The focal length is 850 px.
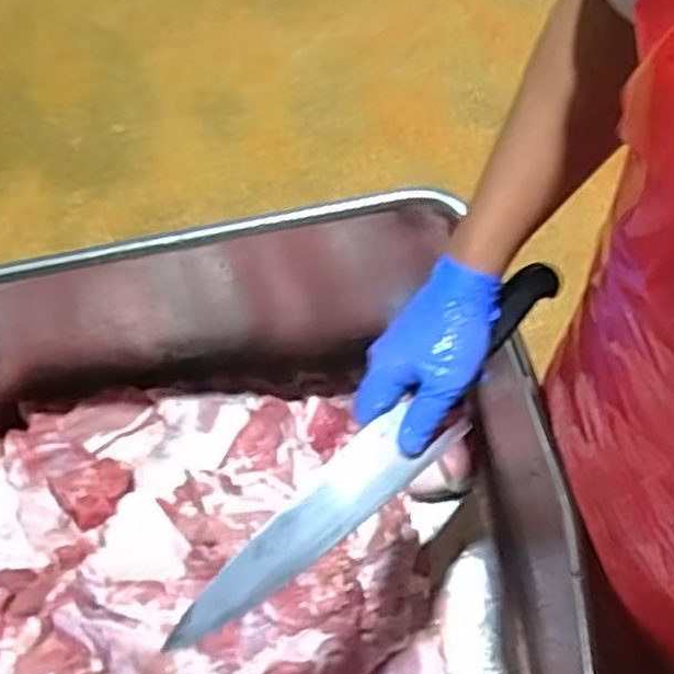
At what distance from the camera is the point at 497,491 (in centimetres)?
103.8

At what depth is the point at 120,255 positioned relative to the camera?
83.1cm

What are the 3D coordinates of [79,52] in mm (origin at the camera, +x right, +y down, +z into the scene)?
(-511, -570, 1711)

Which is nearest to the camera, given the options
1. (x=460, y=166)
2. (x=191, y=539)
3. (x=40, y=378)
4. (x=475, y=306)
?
(x=475, y=306)

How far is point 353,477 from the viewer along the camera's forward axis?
1.912 ft

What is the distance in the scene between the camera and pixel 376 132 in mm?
1577

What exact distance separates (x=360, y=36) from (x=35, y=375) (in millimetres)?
957

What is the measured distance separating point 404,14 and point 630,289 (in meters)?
1.44

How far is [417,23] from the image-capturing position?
5.350 feet

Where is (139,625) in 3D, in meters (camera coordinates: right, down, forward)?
(-0.213, 0.314, 0.962)

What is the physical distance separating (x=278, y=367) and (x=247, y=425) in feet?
0.42

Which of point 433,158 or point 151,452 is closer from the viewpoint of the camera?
point 151,452

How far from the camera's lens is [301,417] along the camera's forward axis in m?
1.19

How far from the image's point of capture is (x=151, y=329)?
1.05m

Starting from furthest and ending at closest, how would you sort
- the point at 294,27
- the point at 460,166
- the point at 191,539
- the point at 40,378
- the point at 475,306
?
the point at 294,27 > the point at 460,166 > the point at 40,378 > the point at 191,539 > the point at 475,306

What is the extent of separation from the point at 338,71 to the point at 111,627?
109.2 cm

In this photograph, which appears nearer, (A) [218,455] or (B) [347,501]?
(B) [347,501]

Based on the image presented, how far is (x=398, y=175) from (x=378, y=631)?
32.33 inches

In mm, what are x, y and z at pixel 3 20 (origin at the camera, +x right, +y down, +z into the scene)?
(-675, -647, 1758)

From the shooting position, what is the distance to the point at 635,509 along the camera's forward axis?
1.546 ft

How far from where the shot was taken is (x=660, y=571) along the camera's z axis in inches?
18.77

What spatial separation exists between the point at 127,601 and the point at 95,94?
3.484 feet

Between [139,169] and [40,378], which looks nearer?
[40,378]
